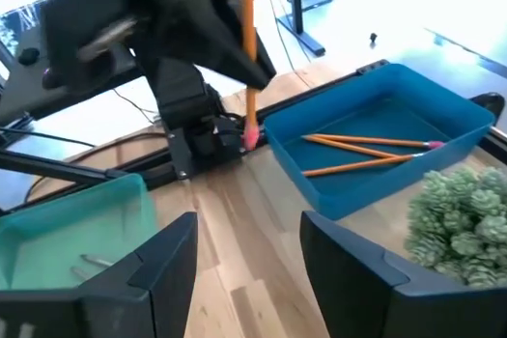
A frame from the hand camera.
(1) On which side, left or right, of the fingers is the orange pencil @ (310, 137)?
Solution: Easy: right.
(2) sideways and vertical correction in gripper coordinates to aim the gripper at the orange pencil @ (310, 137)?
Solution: The gripper should go 13.4 centimeters right and 7.7 centimeters down.
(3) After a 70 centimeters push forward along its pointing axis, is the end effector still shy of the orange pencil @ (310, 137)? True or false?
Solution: false
